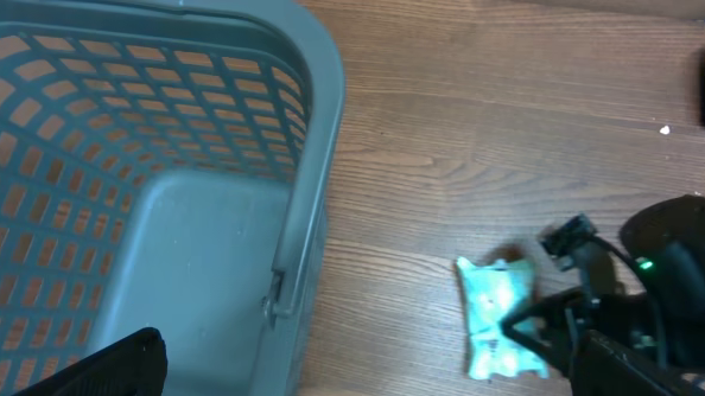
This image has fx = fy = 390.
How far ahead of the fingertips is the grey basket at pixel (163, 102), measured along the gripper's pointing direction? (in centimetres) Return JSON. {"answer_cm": 25.7}
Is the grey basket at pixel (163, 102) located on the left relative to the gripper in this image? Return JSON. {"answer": true}
